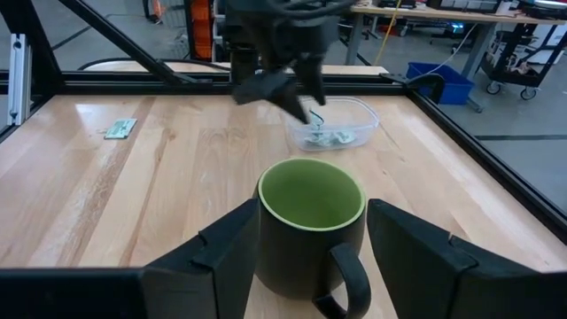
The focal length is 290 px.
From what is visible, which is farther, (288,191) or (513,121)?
(513,121)

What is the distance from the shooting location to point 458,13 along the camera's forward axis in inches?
86.56

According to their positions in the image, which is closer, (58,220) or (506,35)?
(58,220)

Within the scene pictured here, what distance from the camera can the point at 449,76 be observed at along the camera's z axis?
2862 mm

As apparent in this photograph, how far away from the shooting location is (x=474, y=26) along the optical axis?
287.6 centimetres

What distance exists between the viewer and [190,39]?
7.819ft

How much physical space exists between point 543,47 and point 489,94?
71.1 centimetres

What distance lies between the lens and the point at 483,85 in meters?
3.486

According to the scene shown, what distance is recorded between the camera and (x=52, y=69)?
0.506 meters

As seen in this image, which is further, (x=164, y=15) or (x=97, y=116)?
(x=164, y=15)

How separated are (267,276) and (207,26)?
2.443 m

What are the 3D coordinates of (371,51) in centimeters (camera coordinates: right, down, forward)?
(108.1, -136.2, 356.9)

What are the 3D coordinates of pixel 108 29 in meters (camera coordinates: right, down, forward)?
(-0.299, -0.222, 0.479)

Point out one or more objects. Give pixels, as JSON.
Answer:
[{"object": "clear plastic bin", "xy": [341, 124]}]

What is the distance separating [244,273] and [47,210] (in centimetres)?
35.1

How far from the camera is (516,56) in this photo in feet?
10.732

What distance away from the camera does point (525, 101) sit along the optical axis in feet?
10.448

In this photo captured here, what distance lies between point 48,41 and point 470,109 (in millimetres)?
3352
